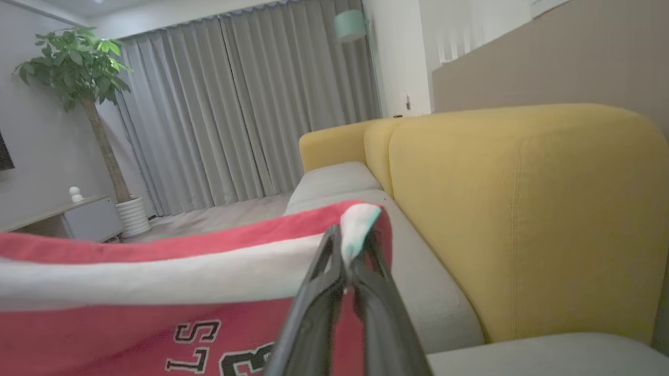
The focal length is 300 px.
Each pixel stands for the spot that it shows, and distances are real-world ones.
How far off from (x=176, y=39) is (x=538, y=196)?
3.95m

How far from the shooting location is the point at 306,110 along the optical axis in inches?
141.43

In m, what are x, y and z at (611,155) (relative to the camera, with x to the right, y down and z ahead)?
(0.419, -0.051, 0.438)

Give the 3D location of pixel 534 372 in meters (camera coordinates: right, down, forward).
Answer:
(0.257, 0.237, 0.358)

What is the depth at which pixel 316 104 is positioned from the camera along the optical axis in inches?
141.15

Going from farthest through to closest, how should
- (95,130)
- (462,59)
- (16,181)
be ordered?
(95,130) → (16,181) → (462,59)

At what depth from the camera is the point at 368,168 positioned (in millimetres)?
2341

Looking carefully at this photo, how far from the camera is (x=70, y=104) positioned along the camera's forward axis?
9.297 ft

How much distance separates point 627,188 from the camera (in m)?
0.44

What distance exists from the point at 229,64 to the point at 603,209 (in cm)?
369.0

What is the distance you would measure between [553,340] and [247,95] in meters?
3.62

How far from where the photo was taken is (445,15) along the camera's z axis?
160.0cm

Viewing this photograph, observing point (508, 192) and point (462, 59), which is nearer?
point (508, 192)

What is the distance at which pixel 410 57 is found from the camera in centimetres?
194.2

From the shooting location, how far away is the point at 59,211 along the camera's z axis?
2199mm

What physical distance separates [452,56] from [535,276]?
1408 millimetres

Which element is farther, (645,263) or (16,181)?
(16,181)

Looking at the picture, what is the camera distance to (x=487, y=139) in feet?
1.85

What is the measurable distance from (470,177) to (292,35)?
3.37 metres

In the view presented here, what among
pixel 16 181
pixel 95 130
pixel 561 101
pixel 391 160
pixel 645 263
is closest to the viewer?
pixel 645 263

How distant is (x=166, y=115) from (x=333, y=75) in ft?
6.39

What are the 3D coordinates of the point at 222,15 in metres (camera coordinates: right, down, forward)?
(-1.187, -1.841, 3.382)
